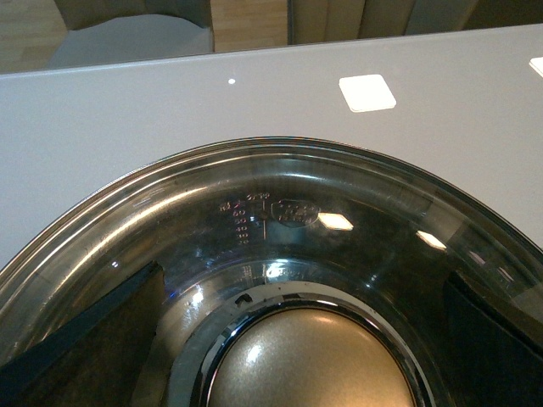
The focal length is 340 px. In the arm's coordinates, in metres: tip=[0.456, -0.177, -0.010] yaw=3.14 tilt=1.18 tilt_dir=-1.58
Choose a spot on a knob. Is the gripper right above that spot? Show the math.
Knob: at (314, 357)
Going straight down, the gripper lands at: (272, 390)
Offset right in the image: about 0.001 m
Offset up in the image: about -0.025 m (measured parallel to the ground, though from here the point appears above the landing spot)
Image right, in the arm's axes = (cos(yaw), sin(yaw)) = (cos(3.14), sin(3.14)) = (-1.000, 0.002)
Image up, in the arm's axes = (-sin(yaw), cos(yaw)) = (-0.002, -1.000)
Move = offset right * image right + offset up * image up = 0.001 * (-1.000, 0.002) + (-0.025) * (-0.002, -1.000) = (-0.001, 0.025) m
Target = tip + move = (0.456, -0.177) + (-0.001, 0.025) = (0.455, -0.152) m
Distance to move = sqrt((-0.001)^2 + 0.025^2) = 0.025 m
Lined up (within 0.02 m)? 0.025 >= 0.02, so no
